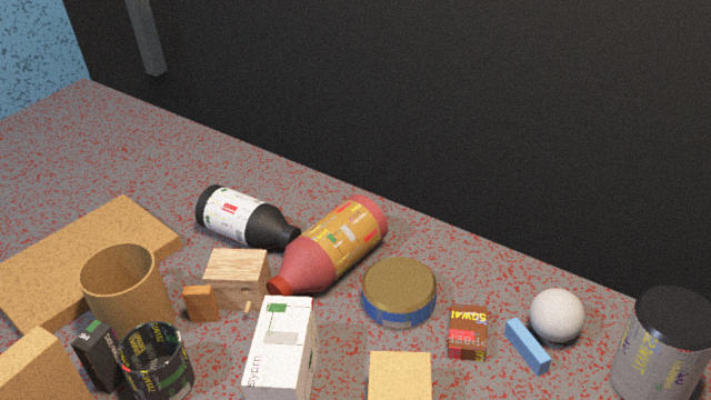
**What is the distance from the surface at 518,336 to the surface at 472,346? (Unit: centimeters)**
around 4.9 centimeters

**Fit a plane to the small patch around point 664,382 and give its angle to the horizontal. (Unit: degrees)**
around 90 degrees

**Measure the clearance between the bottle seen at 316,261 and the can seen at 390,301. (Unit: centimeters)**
around 2.2 centimeters

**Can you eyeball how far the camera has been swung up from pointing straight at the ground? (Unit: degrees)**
around 50 degrees

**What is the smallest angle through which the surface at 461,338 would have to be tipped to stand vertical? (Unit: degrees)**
around 90 degrees

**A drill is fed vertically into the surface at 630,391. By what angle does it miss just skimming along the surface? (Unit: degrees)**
around 0 degrees

